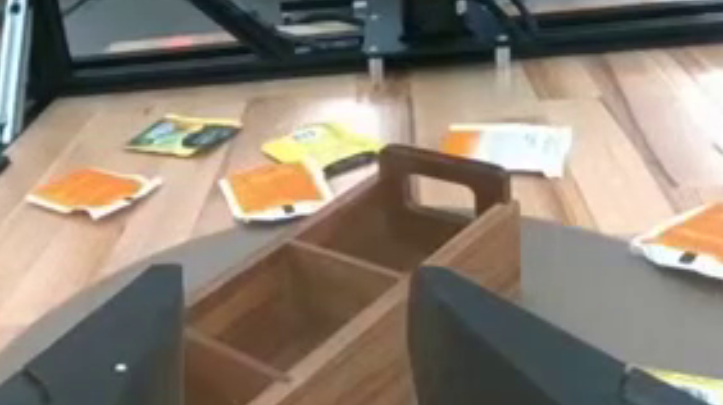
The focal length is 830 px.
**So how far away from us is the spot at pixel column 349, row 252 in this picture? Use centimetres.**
40.5cm

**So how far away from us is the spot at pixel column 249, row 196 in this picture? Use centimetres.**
53.5cm

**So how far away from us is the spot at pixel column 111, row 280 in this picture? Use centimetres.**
45.5cm

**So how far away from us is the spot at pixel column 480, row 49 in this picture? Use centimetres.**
72.9cm

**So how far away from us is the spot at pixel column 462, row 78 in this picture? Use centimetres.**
71.5cm

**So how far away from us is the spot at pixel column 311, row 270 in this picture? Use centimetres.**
36.7cm

